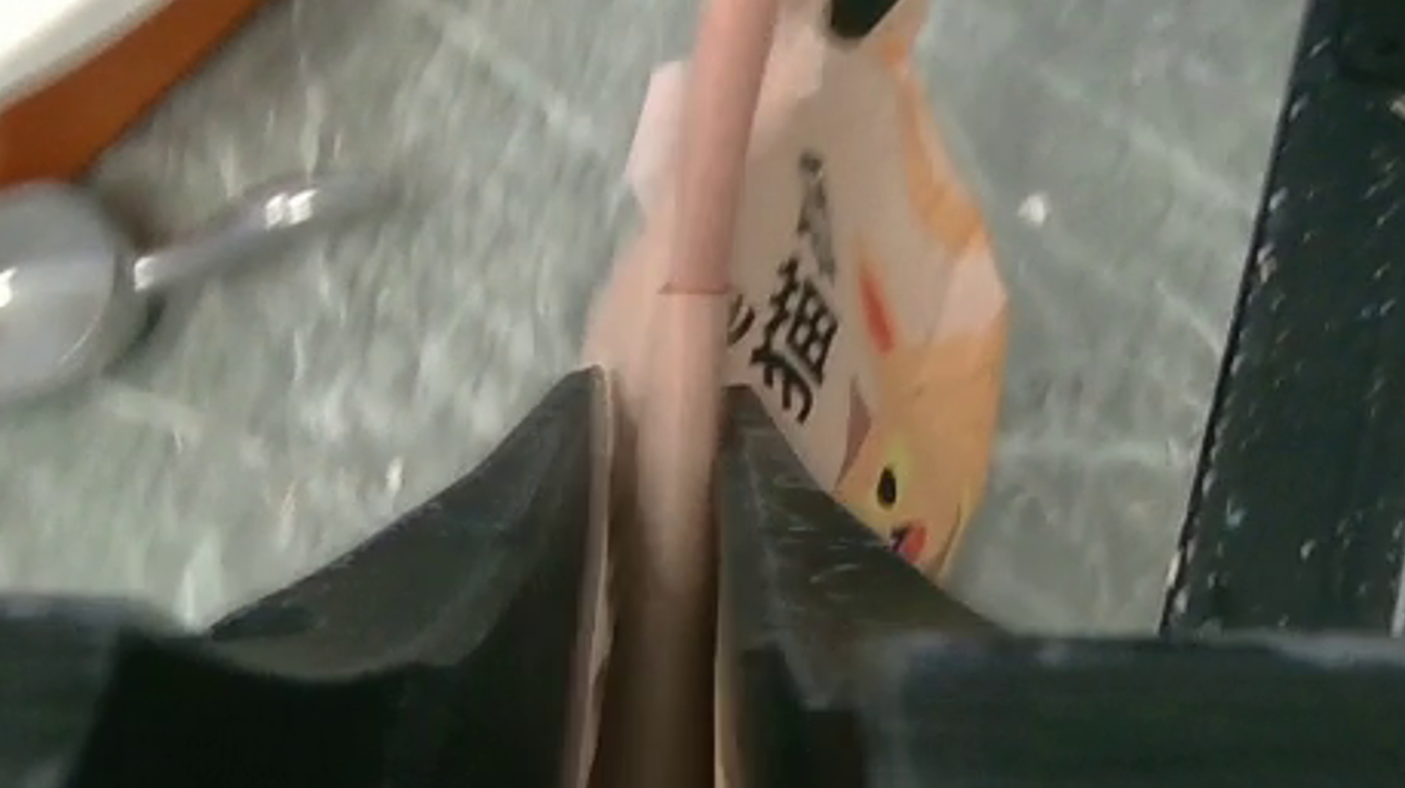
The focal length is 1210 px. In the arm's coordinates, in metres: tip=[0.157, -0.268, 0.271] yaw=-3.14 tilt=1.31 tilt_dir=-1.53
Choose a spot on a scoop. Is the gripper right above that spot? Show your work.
Scoop: pixel (19, 302)
Spot straight below the gripper: (659, 407)
Gap right in the picture ≈ -0.296 m
Gap up in the picture ≈ 0.127 m
Picture right, in the arm's axes = (cos(yaw), sin(yaw)) = (cos(-3.14), sin(-3.14)) = (-1.000, -0.002)
Picture up, in the arm's axes = (-sin(yaw), cos(yaw)) = (0.002, -1.000)
Move = gap right × picture right + gap up × picture up = -0.296 × (-1.000, -0.002) + 0.127 × (0.002, -1.000) = (0.296, -0.126) m
Target = tip + move = (0.157, -0.268) + (0.296, -0.126) = (0.453, -0.394) m
Distance to move = √(0.296² + (-0.126)²) = 0.322 m
Lined up (within 0.02 m)? 0.322 ≥ 0.02, so no
